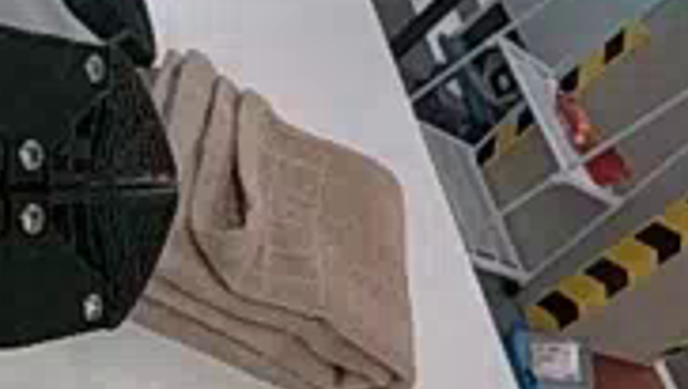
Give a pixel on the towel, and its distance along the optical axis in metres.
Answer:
[315,224], 0.479 metres

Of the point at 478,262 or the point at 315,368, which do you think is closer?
the point at 315,368

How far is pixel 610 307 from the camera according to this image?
2.494 meters

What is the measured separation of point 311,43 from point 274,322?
37.9 cm

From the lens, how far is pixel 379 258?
501 mm

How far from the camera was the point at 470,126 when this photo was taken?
9.572ft

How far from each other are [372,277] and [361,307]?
0.033m

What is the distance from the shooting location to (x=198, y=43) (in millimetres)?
626

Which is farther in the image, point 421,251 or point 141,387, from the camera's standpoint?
point 421,251

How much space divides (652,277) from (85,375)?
2.260 meters

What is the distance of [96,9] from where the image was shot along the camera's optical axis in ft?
1.546

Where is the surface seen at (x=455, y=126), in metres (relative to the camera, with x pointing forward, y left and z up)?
(2.894, -0.401, 0.242)

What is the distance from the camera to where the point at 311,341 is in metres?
0.441

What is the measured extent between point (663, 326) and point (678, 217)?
2.049ft

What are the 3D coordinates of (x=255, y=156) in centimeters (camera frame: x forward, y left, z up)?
(47.8, 4.9, 2.2)

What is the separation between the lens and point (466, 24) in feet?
11.108

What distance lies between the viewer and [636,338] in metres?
2.711

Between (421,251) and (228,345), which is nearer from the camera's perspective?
(228,345)
